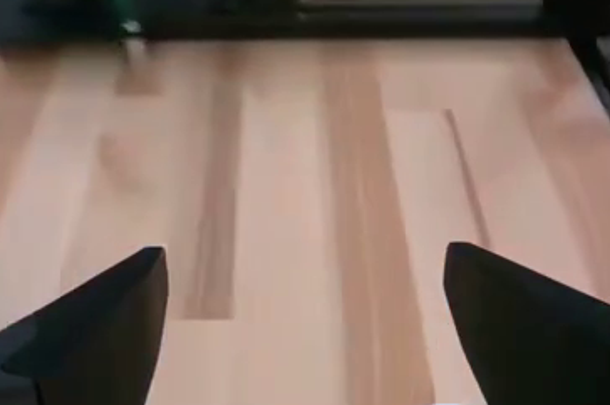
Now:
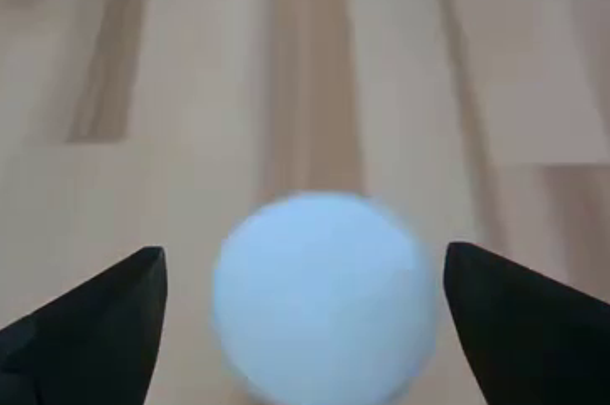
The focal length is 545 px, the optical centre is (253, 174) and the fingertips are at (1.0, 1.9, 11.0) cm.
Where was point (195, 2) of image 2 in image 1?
[277, 196]
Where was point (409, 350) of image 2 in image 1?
out of view
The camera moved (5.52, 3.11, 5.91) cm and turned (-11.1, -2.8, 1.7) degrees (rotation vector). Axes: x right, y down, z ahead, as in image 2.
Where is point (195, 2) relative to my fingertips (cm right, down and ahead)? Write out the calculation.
Match in image 1: (277, 196)
Lens distortion: small
Without the rotation = (277, 196) rotated by (11.1, 2.8, -1.7) degrees = (303, 88)
Parallax in x = 303 − 195 = 108 px
Pixels from centre = 303 − 253 = 50 px
Depth = (focal length × move right − pixels from centre × move ahead) ÷ parallax = (545 × 5.52 − 50 × 5.91) ÷ 108 = (3008.4 − 295.5) ÷ 108 = 2712.9 ÷ 108 = 25.1 cm
Right of the camera = (x − centre x) × depth ÷ focal length = (195 − 253) × 25.1 ÷ 545 = -2.7 cm
Down from the camera = (y − centre y) × depth ÷ focal length = (2 − 174) × 25.1 ÷ 545 = -7.9 cm
Offset = (right, down, depth) − fingertips = (-2.7, -7.9, 25.1) − (1.0, 1.9, 11.0) = (-3.7, -9.8, 14.1) cm
Between the fingers? no
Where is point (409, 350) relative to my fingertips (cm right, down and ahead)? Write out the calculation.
Match in image 1: out of view, so can't triangulate
Depth ≈ 10.1 cm
Right of the camera = (x − centre x) × depth ÷ focal length = (409 − 253) × 10.1 ÷ 545 = 2.9 cm
Down from the camera = (y − centre y) × depth ÷ focal length = (350 − 174) × 10.1 ÷ 545 = 3.3 cm
Offset = (right, down, depth) − fingertips = (2.9, 3.3, 10.1) − (1.0, 1.9, 11.0) = (1.9, 1.4, -0.9) cm
Between the fingers? maybe
